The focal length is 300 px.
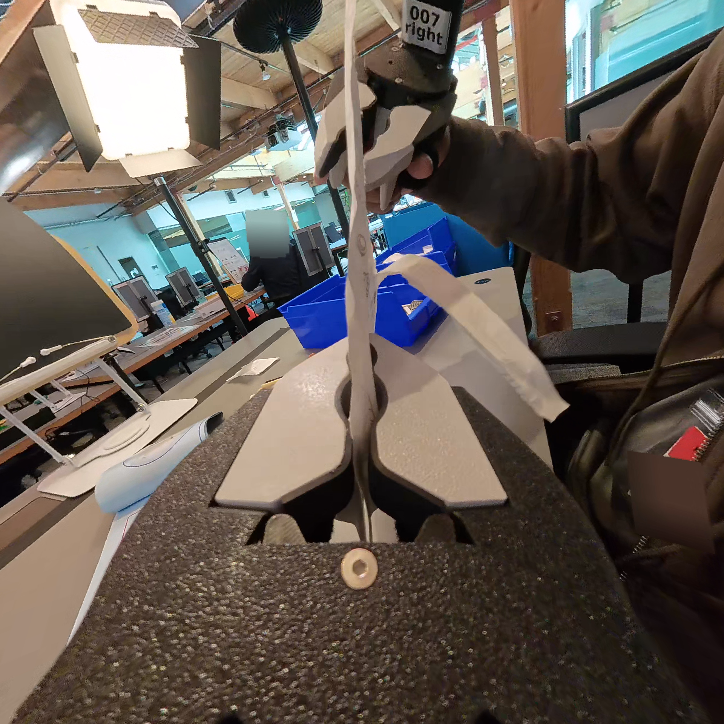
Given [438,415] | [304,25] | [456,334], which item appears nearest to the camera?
[438,415]

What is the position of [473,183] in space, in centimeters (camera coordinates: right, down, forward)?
(12.2, -19.6, 33.4)

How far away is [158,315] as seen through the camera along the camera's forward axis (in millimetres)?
2304

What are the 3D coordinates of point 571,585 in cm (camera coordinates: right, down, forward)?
(3.5, 3.8, 5.1)

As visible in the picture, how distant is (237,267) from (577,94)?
5.539 meters

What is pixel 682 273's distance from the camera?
0.849 ft

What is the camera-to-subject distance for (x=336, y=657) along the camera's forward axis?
41 millimetres

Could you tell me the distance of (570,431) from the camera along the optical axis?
336 mm

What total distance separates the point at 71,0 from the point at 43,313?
0.514 metres

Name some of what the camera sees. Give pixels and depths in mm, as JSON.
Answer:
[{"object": "brown sleeve", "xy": [548, 203], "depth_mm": 338}, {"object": "studio lamp", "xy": [129, 86], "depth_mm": 626}, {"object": "white paper bag", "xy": [361, 282], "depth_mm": 95}]

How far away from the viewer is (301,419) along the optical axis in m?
0.084

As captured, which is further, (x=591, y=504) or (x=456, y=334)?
(x=456, y=334)

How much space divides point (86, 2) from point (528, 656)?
92.4 cm

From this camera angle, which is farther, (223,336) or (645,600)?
(223,336)

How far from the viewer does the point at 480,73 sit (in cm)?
480.6

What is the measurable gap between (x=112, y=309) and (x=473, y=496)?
2.441ft

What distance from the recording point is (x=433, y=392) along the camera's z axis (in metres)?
0.094

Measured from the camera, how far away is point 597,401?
31.0cm
